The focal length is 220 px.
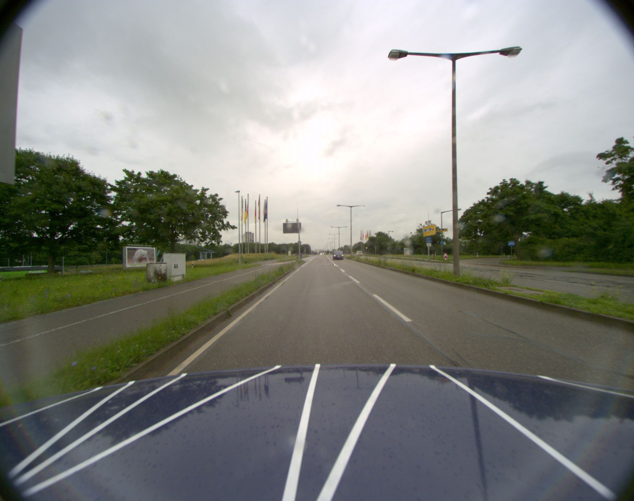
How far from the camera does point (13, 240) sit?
25.1 m

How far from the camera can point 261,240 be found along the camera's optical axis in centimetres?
7004

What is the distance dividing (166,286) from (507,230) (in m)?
45.6

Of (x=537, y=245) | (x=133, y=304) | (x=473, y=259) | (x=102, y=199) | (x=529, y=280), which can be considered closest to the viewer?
(x=133, y=304)

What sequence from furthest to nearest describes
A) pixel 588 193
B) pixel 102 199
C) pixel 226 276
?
1. pixel 102 199
2. pixel 588 193
3. pixel 226 276

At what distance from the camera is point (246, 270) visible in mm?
18418

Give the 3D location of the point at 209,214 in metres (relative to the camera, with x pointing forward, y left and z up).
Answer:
(33.57, 16.38, 5.81)

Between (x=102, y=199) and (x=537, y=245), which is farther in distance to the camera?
(x=537, y=245)

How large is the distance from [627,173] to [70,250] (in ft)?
154

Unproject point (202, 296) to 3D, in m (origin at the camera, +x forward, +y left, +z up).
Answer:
(8.16, 4.24, -1.59)

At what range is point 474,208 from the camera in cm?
5578

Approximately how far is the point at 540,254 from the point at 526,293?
109 feet

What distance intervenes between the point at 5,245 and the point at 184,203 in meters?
18.0

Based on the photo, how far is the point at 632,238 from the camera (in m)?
18.6

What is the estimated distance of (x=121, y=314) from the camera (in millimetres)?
5792

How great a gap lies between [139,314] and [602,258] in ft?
115

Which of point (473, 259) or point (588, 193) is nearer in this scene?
point (588, 193)

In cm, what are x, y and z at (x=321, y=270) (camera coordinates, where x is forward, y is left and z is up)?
(1934, -27, -151)

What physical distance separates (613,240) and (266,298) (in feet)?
99.4

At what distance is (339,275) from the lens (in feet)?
49.8

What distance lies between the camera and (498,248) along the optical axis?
257 feet

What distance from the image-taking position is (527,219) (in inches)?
1098

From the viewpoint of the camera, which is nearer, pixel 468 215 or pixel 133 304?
pixel 133 304
